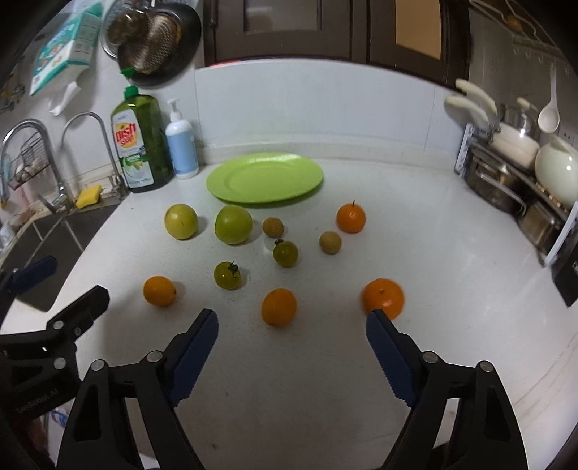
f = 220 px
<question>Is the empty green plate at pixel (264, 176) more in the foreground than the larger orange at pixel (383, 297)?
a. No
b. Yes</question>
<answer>a</answer>
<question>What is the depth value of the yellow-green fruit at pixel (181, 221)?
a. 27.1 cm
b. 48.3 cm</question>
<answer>a</answer>
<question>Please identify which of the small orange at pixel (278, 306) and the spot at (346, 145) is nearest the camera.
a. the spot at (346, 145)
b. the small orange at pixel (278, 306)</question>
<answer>b</answer>
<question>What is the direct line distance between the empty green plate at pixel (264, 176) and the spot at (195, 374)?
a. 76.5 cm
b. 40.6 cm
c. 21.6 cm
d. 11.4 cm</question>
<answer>b</answer>
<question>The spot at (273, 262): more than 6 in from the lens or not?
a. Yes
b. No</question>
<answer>a</answer>
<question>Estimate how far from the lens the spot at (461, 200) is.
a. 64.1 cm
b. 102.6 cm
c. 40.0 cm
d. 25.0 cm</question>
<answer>c</answer>
